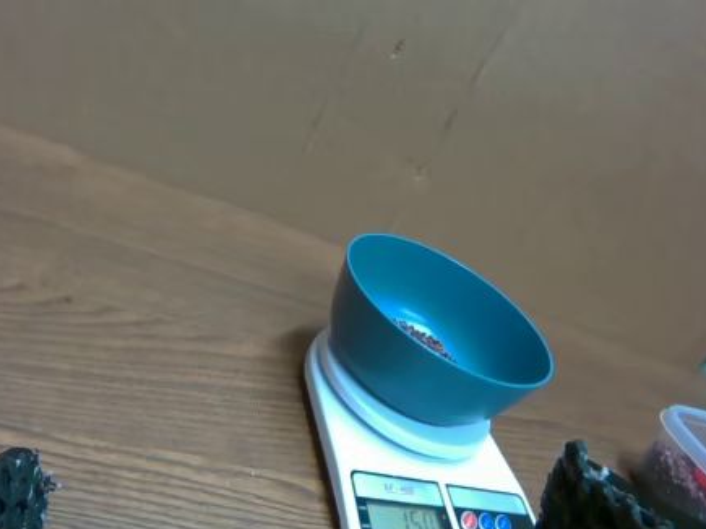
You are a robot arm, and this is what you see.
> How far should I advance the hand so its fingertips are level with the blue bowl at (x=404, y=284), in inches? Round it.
To be level with the blue bowl at (x=404, y=284), the gripper must still advance 13 in.
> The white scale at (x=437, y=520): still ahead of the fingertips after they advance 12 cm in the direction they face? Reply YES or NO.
YES
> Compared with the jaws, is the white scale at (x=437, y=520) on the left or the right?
From the hand's current position, the white scale at (x=437, y=520) is to the right.
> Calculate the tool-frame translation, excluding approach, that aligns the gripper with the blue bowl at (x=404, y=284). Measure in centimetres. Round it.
Aligning the claw with the blue bowl at (x=404, y=284) in the tool frame takes 9 cm to the right and 12 cm down.
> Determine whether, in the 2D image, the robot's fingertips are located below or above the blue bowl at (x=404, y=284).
The robot's fingertips appear below the blue bowl at (x=404, y=284) in the 2D image.
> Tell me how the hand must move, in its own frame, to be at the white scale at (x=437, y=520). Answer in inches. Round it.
Using the gripper's own axes, the move from the fingertips to the white scale at (x=437, y=520) is 3 in to the right, 8 in down and 6 in forward.
